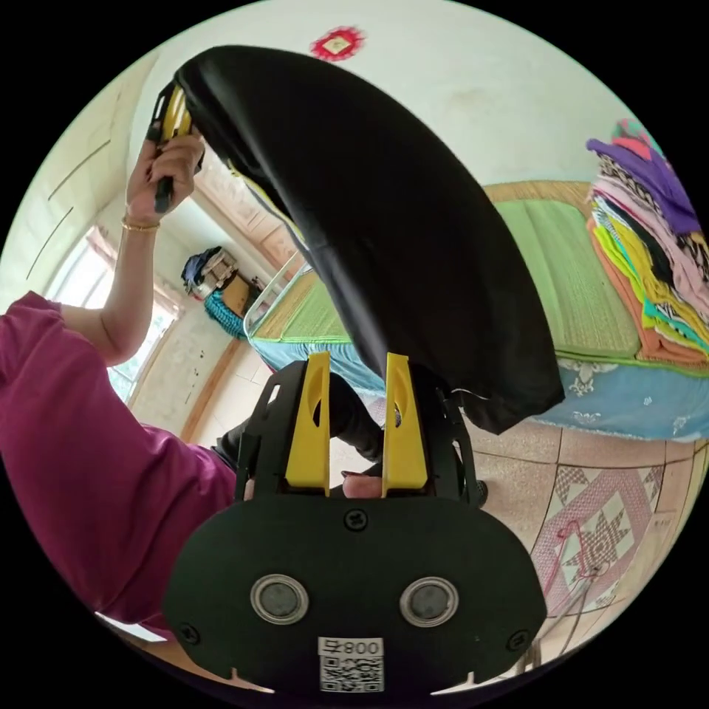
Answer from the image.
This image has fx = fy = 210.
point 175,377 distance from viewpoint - 2.41 meters
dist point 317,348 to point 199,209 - 2.54 meters
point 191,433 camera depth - 2.52 meters
